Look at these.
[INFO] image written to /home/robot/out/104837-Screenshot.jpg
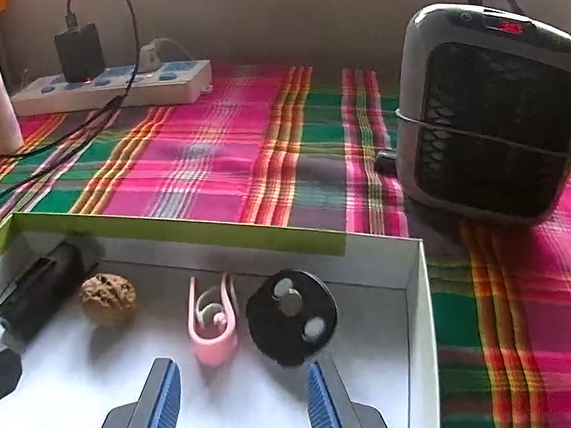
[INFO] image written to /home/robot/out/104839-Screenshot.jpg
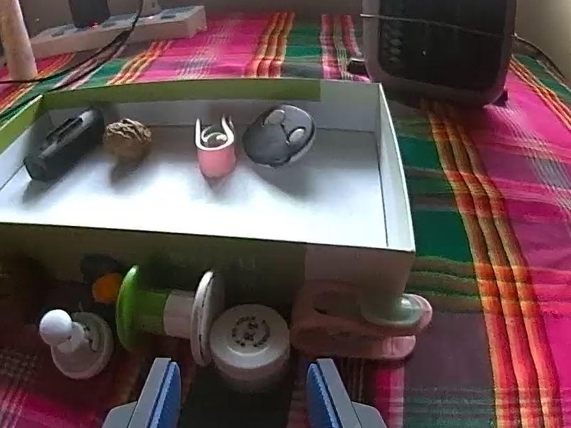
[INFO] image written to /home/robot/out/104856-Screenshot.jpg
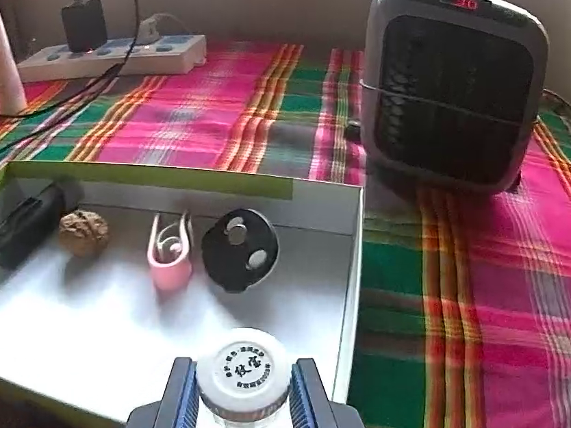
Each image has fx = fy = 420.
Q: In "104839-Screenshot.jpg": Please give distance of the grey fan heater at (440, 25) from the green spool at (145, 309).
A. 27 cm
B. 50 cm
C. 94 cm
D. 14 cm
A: A.
